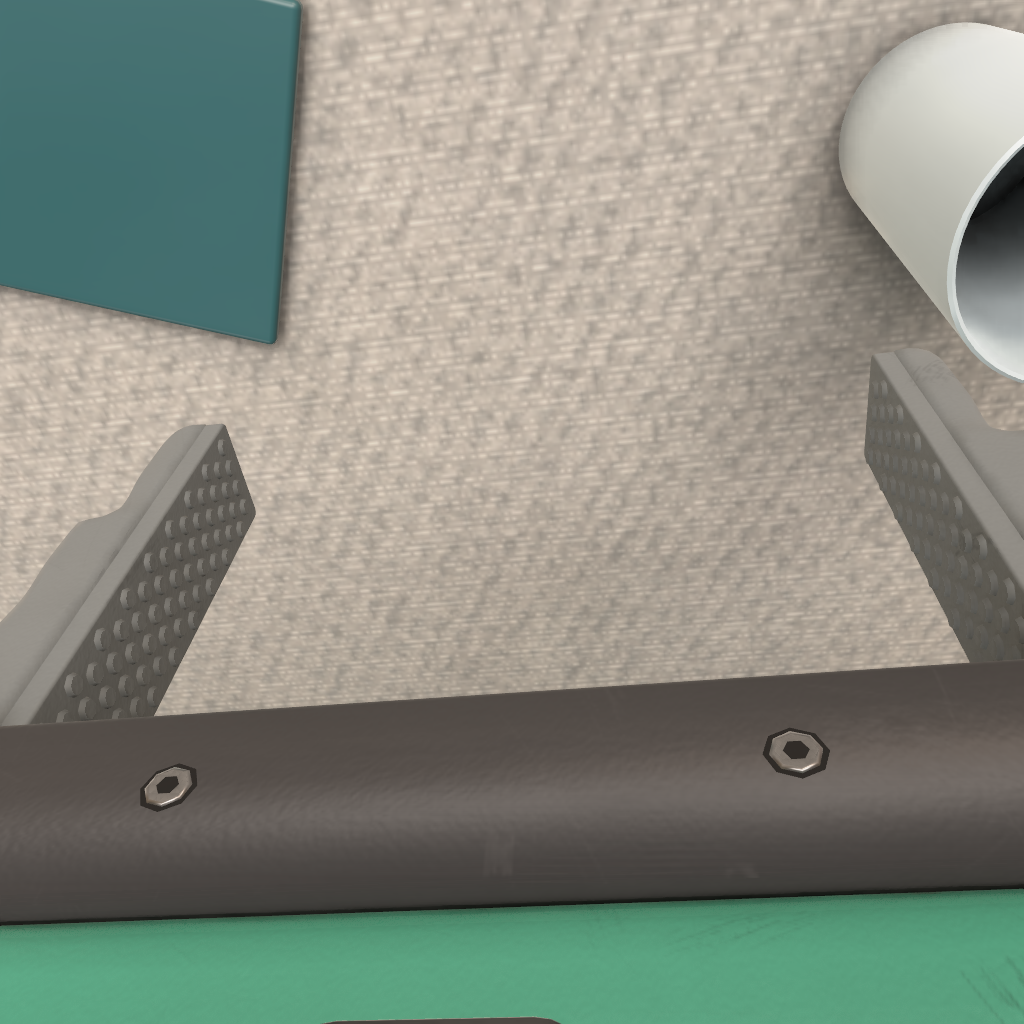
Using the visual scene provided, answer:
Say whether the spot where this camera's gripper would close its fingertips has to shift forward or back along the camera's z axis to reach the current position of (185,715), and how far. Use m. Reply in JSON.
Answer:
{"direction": "back", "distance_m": 0.081}

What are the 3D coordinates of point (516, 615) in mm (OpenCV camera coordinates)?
(2, 52, 469)

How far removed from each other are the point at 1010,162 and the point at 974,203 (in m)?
0.137

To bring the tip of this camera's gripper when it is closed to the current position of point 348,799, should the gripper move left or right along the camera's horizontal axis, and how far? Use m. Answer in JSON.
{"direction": "left", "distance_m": 0.018}

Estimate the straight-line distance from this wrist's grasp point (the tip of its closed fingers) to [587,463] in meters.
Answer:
0.255

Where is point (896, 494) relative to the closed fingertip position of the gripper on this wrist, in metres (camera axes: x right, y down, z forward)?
(0.055, 0.010, -0.020)

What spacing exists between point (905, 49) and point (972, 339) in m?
0.129

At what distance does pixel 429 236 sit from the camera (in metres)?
0.364

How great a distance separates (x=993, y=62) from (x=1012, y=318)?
0.072 meters

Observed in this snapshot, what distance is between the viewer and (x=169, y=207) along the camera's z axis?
0.355 m

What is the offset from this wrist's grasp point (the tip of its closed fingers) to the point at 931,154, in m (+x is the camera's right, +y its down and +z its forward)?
(0.108, -0.083, 0.085)

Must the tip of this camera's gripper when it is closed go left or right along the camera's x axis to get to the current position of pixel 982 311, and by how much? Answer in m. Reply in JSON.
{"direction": "right", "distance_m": 0.138}

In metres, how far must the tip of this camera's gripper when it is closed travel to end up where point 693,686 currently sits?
0.092

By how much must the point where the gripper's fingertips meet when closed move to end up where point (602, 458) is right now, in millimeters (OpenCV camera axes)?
(35, -11, 251)

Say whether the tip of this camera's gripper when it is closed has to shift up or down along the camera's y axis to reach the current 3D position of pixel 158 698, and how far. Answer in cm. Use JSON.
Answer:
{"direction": "down", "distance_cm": 4.0}

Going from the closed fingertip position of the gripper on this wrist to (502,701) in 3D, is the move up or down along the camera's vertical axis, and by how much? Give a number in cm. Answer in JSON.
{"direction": "down", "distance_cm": 2.9}

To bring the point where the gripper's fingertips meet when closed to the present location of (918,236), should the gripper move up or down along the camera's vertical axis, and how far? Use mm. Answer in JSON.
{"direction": "up", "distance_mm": 62}

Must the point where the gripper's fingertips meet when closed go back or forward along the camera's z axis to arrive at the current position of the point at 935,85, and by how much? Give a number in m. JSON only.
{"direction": "forward", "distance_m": 0.104}

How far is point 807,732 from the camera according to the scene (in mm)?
71

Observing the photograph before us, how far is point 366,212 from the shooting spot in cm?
36.0
